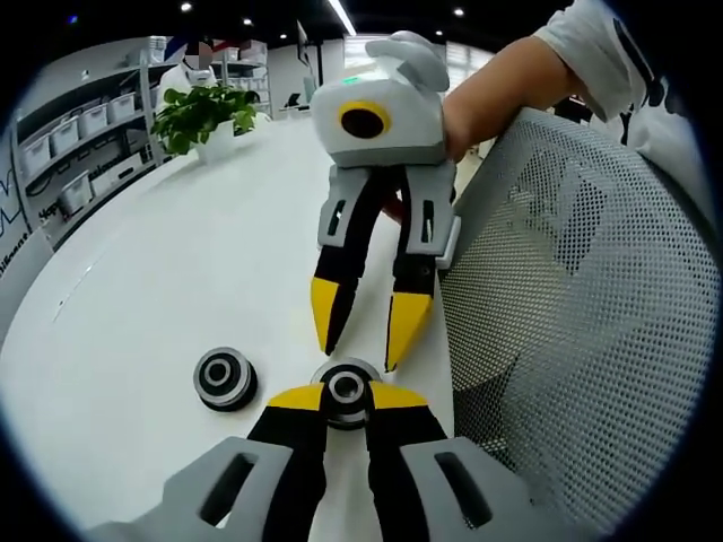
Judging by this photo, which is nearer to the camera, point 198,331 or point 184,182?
point 198,331

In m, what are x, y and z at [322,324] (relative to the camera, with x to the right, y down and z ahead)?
(-0.021, 0.031, 0.149)

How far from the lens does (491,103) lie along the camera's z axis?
161 mm

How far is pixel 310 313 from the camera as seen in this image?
0.606 ft

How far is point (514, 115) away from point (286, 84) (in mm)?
5052

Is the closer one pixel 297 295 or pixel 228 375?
pixel 228 375

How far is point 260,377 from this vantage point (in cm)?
14.2

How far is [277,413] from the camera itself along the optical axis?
75 mm

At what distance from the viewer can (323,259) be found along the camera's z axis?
0.506 feet

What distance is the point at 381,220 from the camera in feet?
0.942

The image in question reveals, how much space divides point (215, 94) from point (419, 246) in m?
0.806

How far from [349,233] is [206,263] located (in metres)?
0.182

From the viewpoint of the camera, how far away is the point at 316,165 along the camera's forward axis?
1.528 ft

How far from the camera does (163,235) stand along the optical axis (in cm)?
28.8

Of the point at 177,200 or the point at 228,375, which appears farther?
the point at 177,200

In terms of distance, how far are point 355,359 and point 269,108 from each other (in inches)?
190.61

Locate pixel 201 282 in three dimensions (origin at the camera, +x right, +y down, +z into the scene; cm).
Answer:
(-15.8, 0.7, 20.9)

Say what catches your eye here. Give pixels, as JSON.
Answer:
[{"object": "dark rubber ring", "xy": [345, 390]}]
